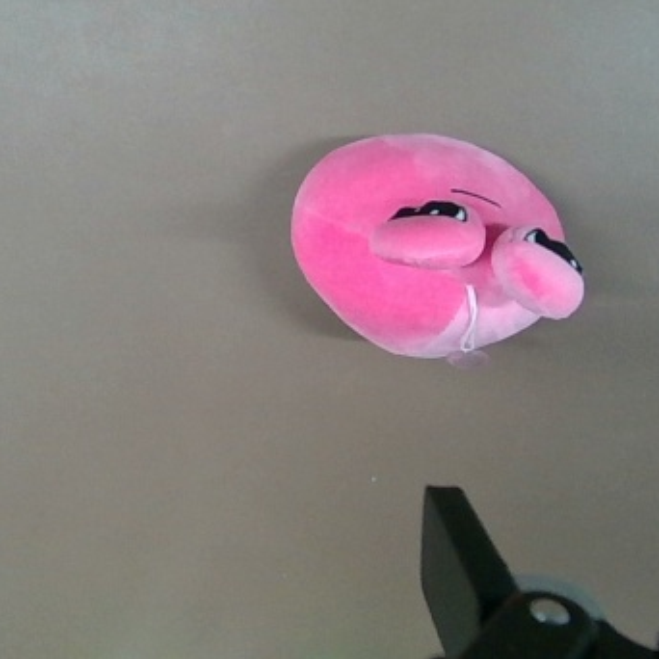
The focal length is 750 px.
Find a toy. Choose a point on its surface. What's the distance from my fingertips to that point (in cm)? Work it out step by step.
Where the fingertips would meet: at (203, 533), depth ≈ 16.4 cm
Toy: at (430, 243), depth ≈ 40.1 cm
Forward = object depth − fingertip depth = 40.1 − 16.4 = 23.7 cm
Right of the fingertips ≈ 10.7 cm
Down from the fingertips ≈ -6.6 cm
Distance = √(forward² + right² + down²) = √(23.7² + 10.7² + (-6.6)²) = 26.8 cm
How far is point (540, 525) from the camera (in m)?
0.62
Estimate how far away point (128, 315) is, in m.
0.63
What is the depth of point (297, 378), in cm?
62.2
